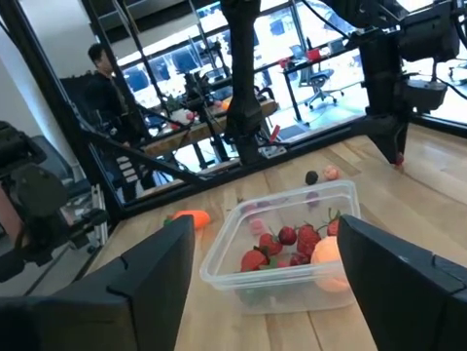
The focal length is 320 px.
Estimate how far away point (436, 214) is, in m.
0.397
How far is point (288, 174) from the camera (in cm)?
69.9
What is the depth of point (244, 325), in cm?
33.9
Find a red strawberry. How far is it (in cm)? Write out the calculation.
Location: (269, 240)
Opposite edges: (261, 236), (280, 251)
Span in the image = √((280 - 261)² + (251 - 236)²) = 24 px
True span ≈ 3.1 cm
Depth = focal length × true span / span in the image = 320 × 3.1 / 24 = 41.3 cm
